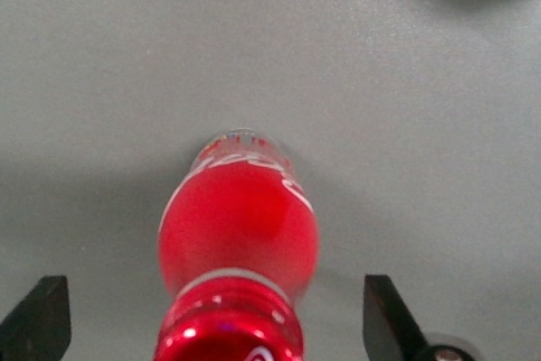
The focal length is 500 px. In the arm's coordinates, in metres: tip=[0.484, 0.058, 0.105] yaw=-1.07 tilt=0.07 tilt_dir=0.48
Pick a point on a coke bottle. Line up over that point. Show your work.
Coke bottle: pixel (237, 308)
Going straight down, the gripper lands at: (226, 198)
Error right in the picture ≈ 0.009 m
Error up in the picture ≈ 0.021 m, after correcting for the viewing angle (in raw pixels, the point is below the landing spot)
Picture right, in the arm's axes = (cos(yaw), sin(yaw)) = (cos(-1.07), sin(-1.07)) = (0.480, -0.877)
Picture up, in the arm's axes = (-sin(yaw), cos(yaw)) = (0.877, 0.480)
Move = error right · picture right + error up · picture up = 0.009 · (0.480, -0.877) + 0.021 · (0.877, 0.480) = (0.023, 0.002) m
Goal = tip + move = (0.484, 0.058) + (0.023, 0.002) = (0.507, 0.060) m
Distance to move = √(0.023² + 0.002²) = 0.023 m
Already lined up (within 0.02 m)? 0.023 ≥ 0.02, so no
